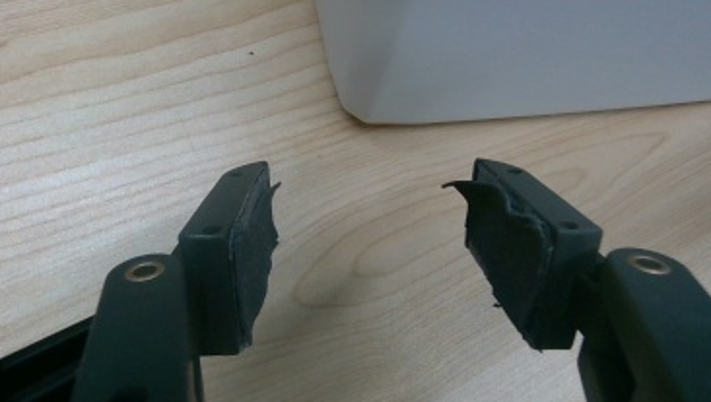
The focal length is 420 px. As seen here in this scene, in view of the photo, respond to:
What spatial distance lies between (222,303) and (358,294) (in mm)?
79

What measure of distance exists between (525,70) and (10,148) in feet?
0.637

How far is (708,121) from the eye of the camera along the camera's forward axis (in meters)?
0.216

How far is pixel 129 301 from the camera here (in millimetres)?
66

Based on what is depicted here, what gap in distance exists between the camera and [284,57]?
0.622ft

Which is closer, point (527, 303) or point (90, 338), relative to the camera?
point (90, 338)

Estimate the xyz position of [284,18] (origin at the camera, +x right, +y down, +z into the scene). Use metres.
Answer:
(-0.034, -0.086, 0.198)

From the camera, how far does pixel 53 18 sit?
0.177 metres

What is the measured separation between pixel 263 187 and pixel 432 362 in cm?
9.1

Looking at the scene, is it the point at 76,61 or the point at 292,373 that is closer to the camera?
the point at 292,373

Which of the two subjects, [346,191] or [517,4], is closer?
[517,4]

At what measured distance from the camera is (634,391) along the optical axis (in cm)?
6.1

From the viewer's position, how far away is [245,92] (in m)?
0.179

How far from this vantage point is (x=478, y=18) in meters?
0.132

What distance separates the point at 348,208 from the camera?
0.166 m

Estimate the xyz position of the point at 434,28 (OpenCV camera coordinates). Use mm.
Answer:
(24, -54, 132)

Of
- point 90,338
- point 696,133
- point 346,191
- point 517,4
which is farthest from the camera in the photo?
point 696,133

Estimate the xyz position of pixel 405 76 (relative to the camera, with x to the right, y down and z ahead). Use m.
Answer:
(0.017, -0.044, 0.150)

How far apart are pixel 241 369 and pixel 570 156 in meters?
0.165

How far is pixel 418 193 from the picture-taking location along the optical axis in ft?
0.571

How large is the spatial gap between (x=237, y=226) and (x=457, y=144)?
128 millimetres

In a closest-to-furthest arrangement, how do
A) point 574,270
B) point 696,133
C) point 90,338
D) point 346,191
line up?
point 90,338 → point 574,270 → point 346,191 → point 696,133

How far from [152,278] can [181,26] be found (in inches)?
6.03
